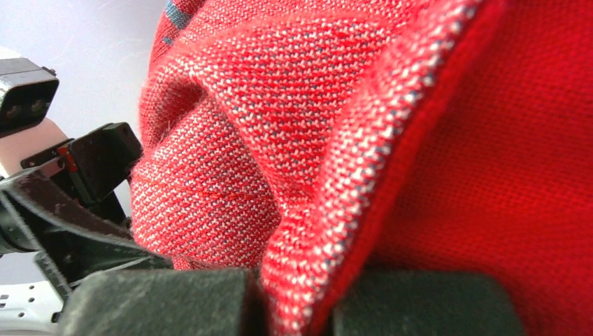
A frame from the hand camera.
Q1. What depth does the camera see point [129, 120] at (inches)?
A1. 25.6

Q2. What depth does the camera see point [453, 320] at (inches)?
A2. 1.2

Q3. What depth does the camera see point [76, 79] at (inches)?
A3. 23.0

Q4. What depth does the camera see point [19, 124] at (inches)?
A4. 7.8

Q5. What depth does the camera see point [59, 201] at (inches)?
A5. 7.3

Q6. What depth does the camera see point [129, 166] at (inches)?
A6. 10.5

